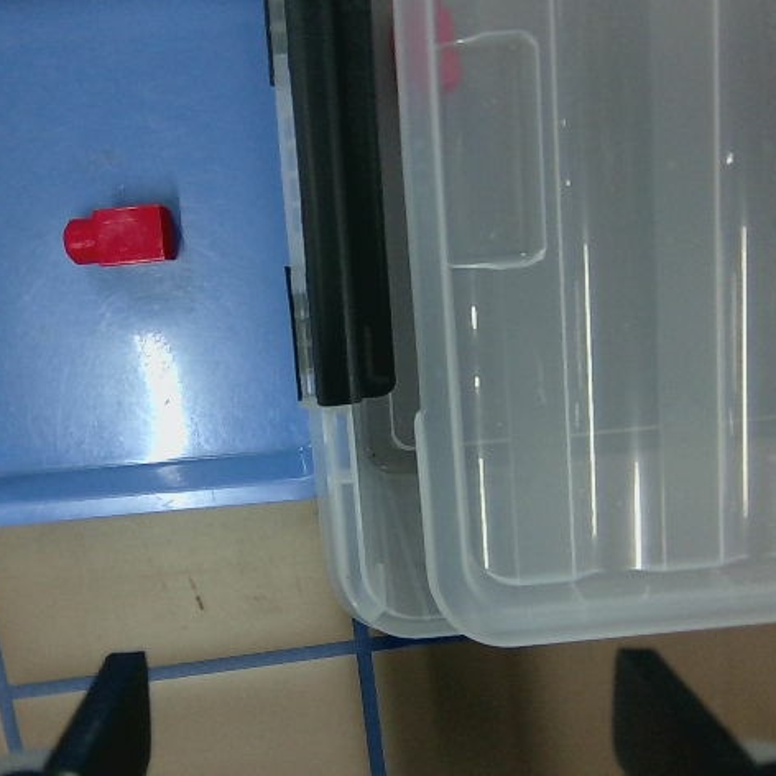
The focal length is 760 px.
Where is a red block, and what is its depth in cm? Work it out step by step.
Position in the image: (122, 235)
Edges: (65, 240), (174, 231)
Size in the image = √((174 - 65)² + (240 - 231)²) = 109 px
True size ≈ 6.1 cm
Distance from the camera = focal length × true size / size in the image = 760 × 6.1 / 109 = 42.5 cm
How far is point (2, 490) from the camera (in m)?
0.465
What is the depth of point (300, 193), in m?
0.294
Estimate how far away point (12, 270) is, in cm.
45.6
